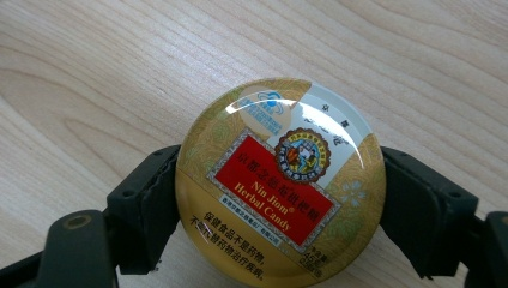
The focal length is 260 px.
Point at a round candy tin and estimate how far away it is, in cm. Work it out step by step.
Location: (280, 166)
Edge pixels: (176, 182), (385, 182)
Size in the image = 385 - 176 = 209 px
Physical size ≈ 6.2 cm
Depth = focal length · physical size / size in the image = 260 · 6.2 / 209 = 7.7 cm
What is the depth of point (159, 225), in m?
0.074
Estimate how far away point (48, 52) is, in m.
0.112
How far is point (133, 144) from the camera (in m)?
0.112
